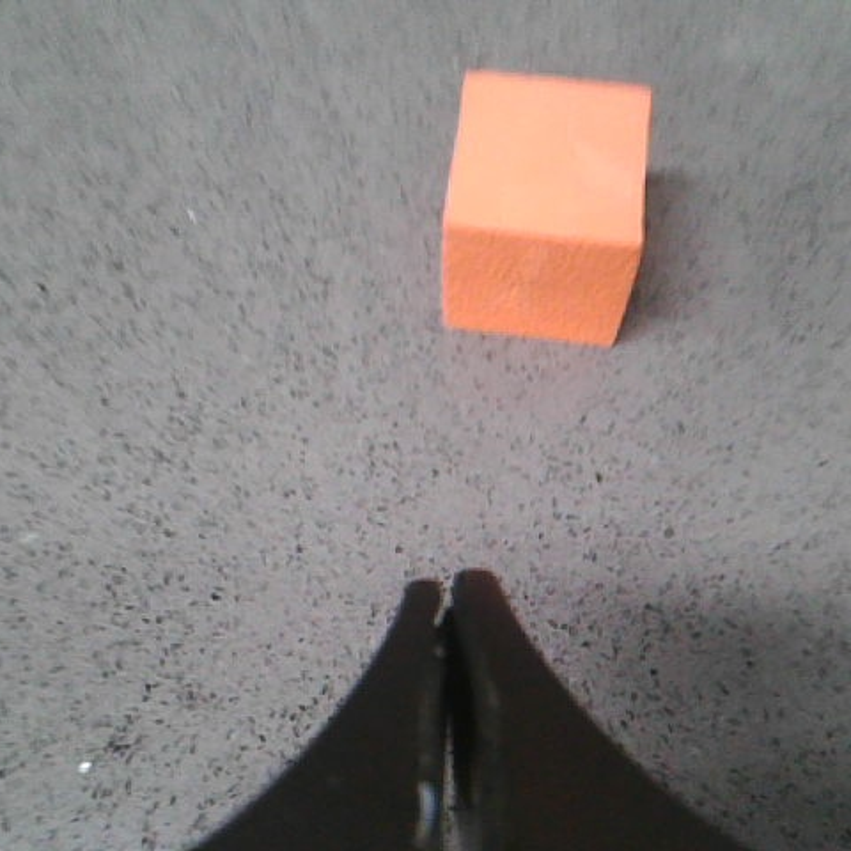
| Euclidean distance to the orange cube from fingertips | 161 mm |
